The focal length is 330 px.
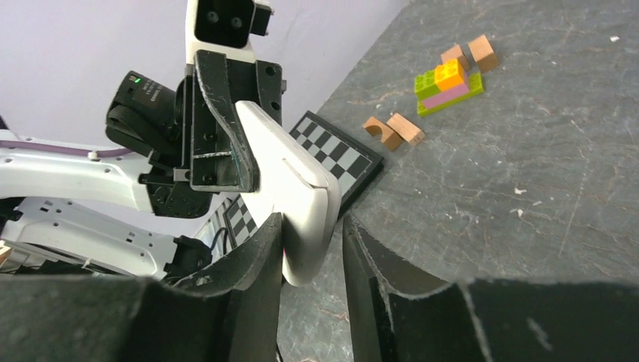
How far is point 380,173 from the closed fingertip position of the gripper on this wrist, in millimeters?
365

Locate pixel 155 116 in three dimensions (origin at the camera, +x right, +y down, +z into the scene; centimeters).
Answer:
(-14.6, -5.9, 29.2)

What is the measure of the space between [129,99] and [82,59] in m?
0.467

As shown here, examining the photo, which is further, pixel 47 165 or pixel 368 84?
pixel 368 84

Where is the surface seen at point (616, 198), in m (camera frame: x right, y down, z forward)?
(0.257, 0.014, 0.279)

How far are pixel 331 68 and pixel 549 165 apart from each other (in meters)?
0.583

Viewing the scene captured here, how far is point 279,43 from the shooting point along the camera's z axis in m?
0.739

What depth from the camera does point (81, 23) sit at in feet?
1.943

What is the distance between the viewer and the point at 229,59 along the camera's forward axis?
246mm

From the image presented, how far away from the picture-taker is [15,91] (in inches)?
23.51

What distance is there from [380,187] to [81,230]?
16.13 inches

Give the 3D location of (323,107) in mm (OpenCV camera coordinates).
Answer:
(13, -170, 743)

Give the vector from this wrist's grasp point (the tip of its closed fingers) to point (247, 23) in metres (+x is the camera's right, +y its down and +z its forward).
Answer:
(-0.054, -0.141, 0.105)

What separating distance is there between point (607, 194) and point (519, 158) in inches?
3.47

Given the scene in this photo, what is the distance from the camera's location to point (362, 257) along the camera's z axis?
0.093 m

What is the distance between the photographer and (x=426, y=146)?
0.462m

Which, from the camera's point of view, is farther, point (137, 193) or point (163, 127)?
point (137, 193)

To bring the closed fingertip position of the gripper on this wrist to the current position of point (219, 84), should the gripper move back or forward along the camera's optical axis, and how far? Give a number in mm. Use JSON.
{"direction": "forward", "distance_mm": 74}

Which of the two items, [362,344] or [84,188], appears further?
[84,188]

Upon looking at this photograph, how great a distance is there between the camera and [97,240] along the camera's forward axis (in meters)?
0.429

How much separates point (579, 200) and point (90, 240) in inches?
21.97

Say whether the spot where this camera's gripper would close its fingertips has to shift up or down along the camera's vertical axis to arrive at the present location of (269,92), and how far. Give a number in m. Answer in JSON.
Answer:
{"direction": "up", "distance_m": 0.083}

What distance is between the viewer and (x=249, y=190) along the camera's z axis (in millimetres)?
173

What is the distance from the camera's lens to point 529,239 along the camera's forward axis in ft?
1.011

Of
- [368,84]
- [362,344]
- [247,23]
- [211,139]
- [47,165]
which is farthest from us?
[368,84]

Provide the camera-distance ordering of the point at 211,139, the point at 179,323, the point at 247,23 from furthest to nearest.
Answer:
the point at 247,23
the point at 211,139
the point at 179,323

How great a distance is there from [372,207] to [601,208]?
254 mm
